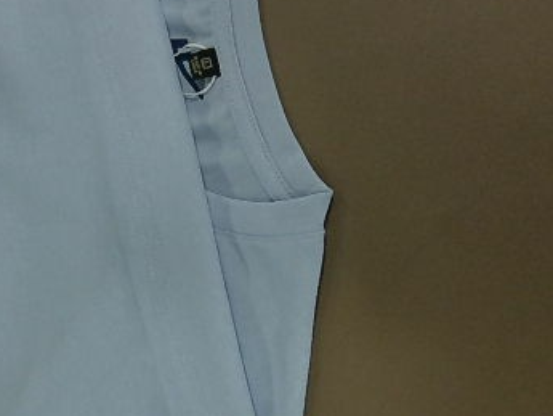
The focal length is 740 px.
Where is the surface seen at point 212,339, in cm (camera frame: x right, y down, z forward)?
(-3.1, 6.4, 35.6)

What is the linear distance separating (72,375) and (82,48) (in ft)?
0.579

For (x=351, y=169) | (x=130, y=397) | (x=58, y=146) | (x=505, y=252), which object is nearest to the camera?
(x=505, y=252)

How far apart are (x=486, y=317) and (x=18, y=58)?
0.287m

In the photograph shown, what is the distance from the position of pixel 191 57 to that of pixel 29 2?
4.41 inches

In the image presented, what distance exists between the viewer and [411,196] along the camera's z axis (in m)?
0.339

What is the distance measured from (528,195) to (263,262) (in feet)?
0.400

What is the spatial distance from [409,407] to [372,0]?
186mm

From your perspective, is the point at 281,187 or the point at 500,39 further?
the point at 281,187

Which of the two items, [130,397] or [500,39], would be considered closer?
[500,39]

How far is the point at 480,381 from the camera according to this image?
1.056 feet

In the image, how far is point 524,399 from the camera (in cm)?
31.6

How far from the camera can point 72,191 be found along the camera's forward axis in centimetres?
39.7

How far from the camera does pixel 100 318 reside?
38.3 cm

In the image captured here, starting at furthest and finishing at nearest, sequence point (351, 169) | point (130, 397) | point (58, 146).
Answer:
point (58, 146), point (130, 397), point (351, 169)

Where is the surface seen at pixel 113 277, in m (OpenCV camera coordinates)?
(-0.086, 0.036, 0.383)

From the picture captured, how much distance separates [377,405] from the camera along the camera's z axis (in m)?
0.335

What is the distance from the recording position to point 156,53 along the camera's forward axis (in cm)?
38.5

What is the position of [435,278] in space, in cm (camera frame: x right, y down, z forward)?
(7.0, 3.1, 33.2)

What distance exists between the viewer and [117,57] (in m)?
0.393

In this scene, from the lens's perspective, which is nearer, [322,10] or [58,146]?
[322,10]

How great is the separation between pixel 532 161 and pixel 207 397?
0.600ft

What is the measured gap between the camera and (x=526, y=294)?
12.59 inches
